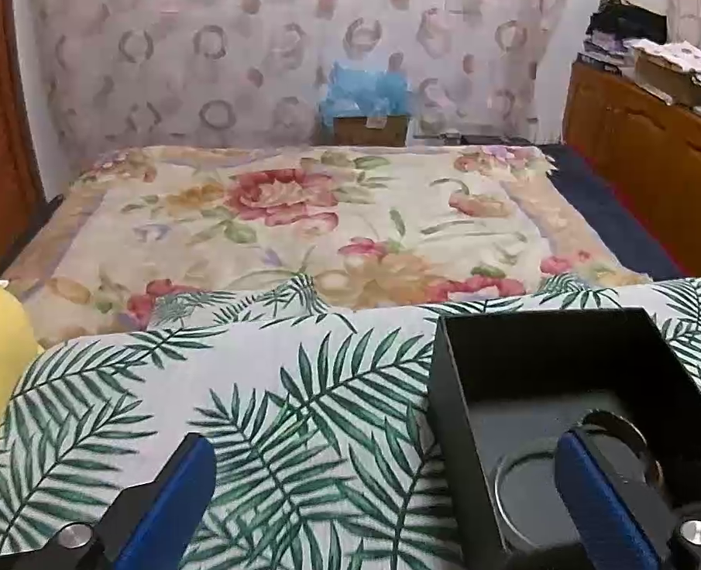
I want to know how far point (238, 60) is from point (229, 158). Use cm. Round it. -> approximately 78 cm
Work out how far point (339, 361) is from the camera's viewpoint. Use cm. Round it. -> approximately 29 cm
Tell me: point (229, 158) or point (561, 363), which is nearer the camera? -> point (561, 363)
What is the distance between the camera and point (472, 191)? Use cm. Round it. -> approximately 115 cm
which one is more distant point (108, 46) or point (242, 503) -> point (108, 46)
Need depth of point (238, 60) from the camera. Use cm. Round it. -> approximately 177 cm
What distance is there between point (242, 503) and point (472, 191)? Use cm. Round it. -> approximately 106 cm
